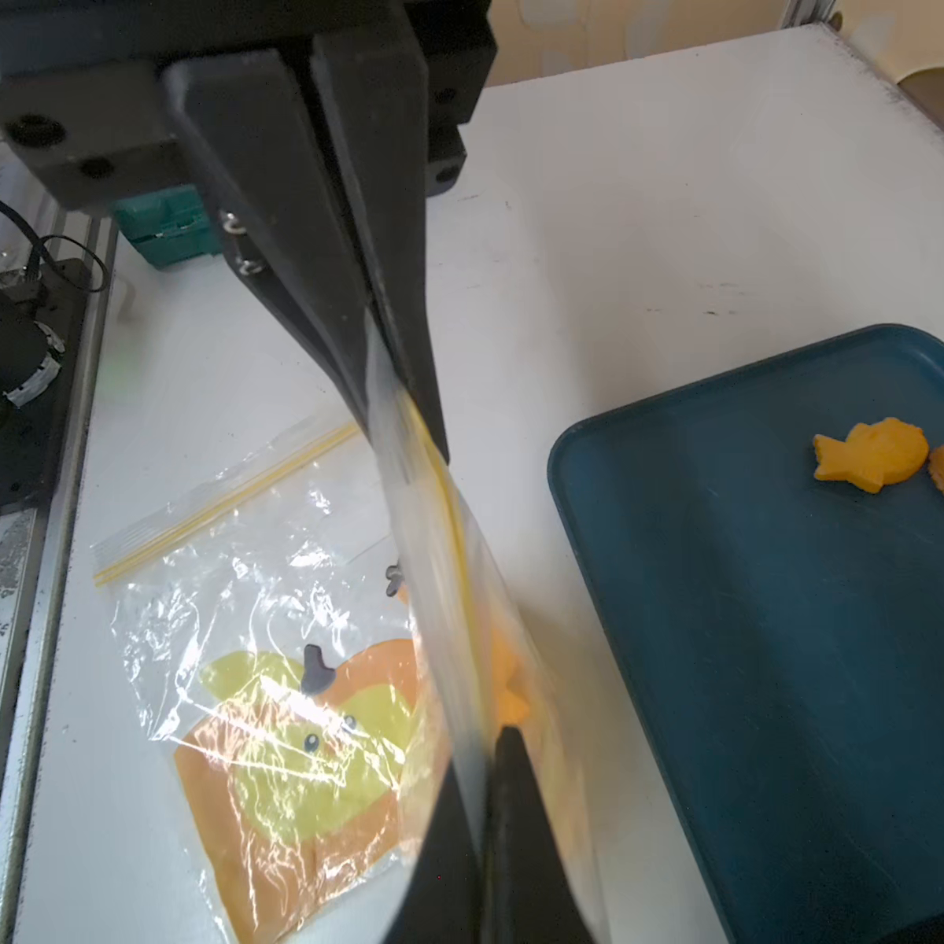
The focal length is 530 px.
The gap between the jaw tips and the blue tray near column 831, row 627 is about 9.5 inches.
